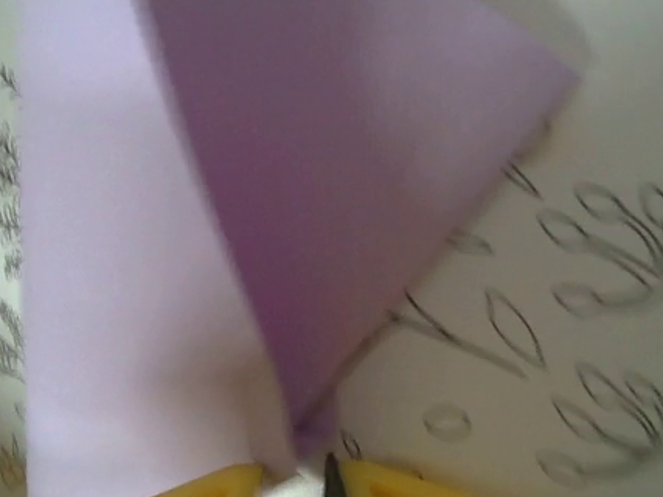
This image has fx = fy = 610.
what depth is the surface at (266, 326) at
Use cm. 9.8 cm
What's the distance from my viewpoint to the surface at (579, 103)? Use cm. 7.7 cm
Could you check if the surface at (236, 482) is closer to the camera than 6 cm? No
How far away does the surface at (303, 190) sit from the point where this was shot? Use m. 0.091 m
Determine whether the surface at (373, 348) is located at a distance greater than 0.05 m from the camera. Yes
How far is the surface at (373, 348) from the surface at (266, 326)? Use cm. 1.8 cm
